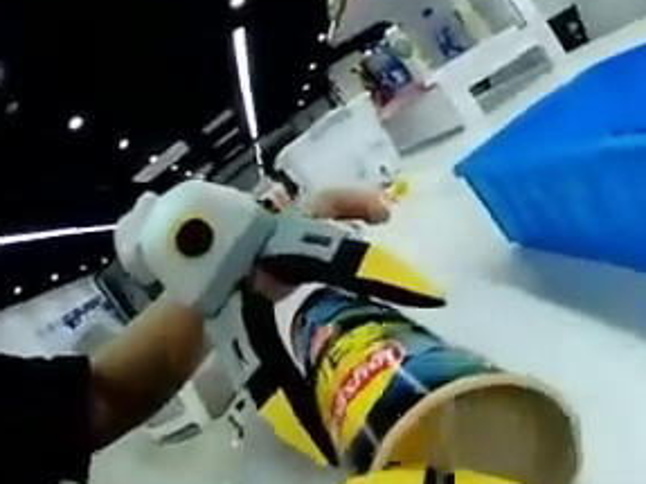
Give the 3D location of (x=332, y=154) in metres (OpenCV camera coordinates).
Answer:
(0.020, -0.230, 1.242)

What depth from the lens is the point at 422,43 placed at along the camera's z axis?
1510 mm

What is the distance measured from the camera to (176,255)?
0.871 ft

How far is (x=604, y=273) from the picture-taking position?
0.21 m

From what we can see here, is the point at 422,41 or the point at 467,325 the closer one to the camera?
the point at 467,325

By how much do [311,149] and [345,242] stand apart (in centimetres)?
101.0

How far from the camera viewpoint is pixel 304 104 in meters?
6.79

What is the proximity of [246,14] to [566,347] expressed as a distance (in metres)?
5.04

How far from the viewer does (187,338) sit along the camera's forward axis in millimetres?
418

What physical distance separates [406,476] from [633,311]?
14.1 centimetres

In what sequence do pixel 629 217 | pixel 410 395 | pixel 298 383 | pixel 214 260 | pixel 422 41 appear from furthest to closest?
1. pixel 422 41
2. pixel 214 260
3. pixel 298 383
4. pixel 629 217
5. pixel 410 395

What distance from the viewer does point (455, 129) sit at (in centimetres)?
119.2

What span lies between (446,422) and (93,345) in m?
1.61

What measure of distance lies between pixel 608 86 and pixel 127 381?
515 mm

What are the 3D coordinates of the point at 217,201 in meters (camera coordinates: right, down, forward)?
(-0.062, -0.023, 0.273)

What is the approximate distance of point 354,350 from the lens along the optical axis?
17.1cm

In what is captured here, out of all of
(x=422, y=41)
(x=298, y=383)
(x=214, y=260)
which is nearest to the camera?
(x=298, y=383)

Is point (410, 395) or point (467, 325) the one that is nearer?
point (410, 395)

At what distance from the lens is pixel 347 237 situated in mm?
261

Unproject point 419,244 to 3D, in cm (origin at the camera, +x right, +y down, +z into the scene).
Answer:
(10.6, 0.2, 51.1)

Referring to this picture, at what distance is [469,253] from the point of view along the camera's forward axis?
38.3 centimetres

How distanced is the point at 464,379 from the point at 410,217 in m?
0.56

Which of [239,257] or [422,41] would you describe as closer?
[239,257]
